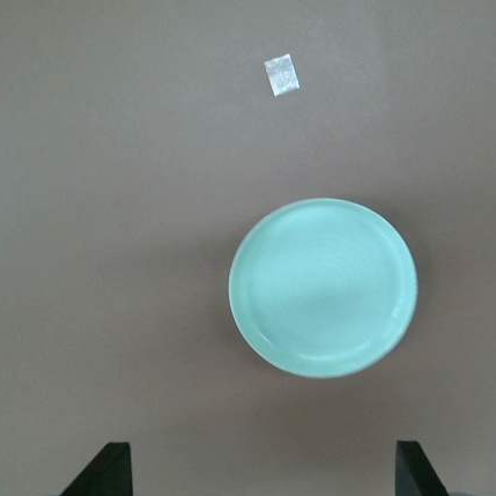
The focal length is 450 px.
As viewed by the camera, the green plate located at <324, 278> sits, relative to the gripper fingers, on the right.
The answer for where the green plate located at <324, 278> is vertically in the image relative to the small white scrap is down.
